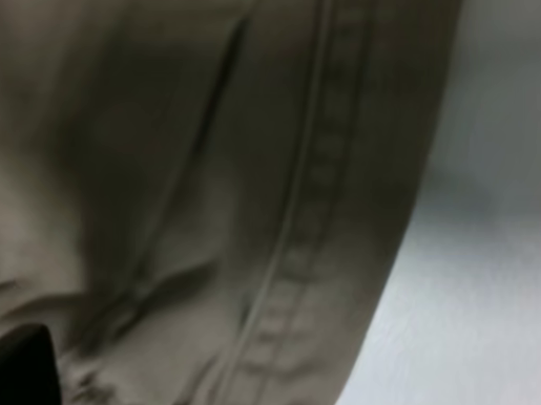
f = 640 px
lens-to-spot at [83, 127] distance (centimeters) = 12.4
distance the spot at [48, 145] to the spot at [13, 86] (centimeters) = 1.3
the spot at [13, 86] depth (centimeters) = 12.4
